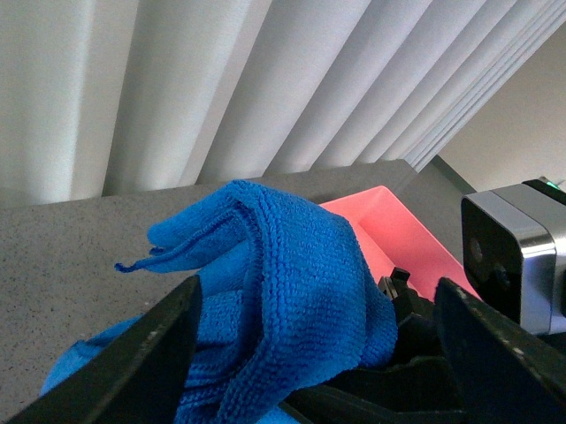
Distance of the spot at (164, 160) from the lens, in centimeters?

52.8 cm

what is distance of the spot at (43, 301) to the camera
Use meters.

0.374 m

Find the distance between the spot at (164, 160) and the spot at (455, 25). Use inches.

23.4 in

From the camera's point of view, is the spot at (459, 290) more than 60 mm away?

Yep

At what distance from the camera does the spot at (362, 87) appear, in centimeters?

65.5 cm

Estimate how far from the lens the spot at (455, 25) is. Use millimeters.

666 mm

